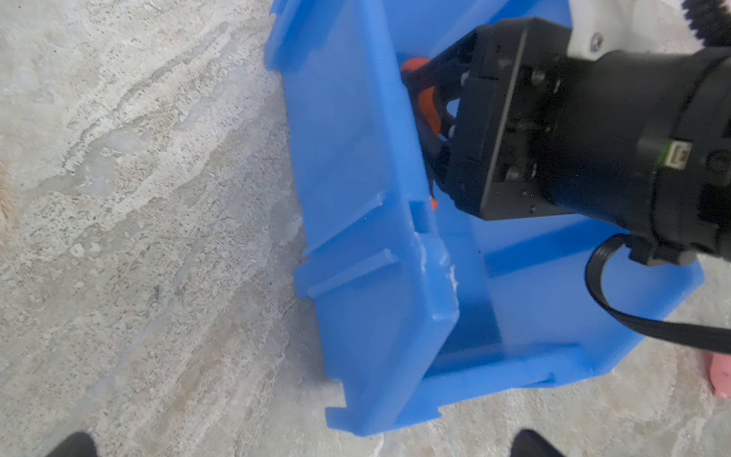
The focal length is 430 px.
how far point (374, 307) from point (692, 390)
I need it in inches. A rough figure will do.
about 13 in
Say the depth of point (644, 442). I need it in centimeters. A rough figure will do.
about 33 cm
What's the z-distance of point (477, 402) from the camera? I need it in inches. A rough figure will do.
about 11 in
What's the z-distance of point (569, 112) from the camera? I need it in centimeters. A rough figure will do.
about 16 cm
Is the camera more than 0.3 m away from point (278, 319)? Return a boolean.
false
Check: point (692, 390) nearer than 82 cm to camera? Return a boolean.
true
